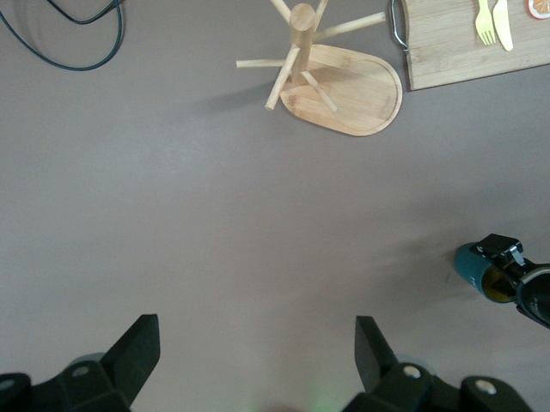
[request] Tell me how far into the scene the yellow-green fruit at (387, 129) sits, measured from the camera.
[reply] not in this picture
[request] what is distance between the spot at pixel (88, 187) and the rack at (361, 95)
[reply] around 21.4 inches
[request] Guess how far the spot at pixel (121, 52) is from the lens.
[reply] around 23.6 inches
